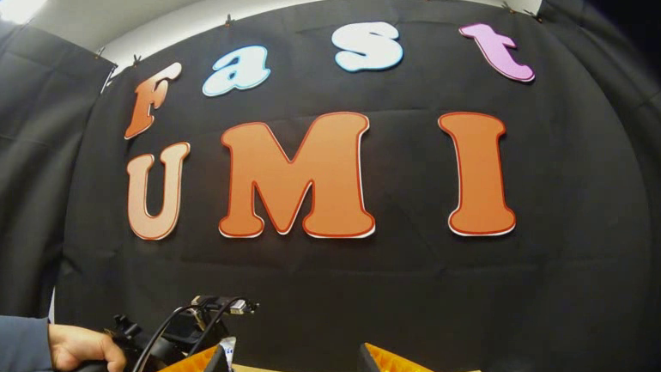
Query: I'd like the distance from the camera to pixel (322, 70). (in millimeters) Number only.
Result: 643
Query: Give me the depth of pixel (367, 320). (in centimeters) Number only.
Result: 47.9
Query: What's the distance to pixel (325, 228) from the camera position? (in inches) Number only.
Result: 21.0
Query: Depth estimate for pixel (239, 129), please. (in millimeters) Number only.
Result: 645
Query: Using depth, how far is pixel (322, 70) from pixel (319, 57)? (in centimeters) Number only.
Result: 6.0
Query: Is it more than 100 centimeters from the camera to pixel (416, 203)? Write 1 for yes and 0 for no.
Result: 0
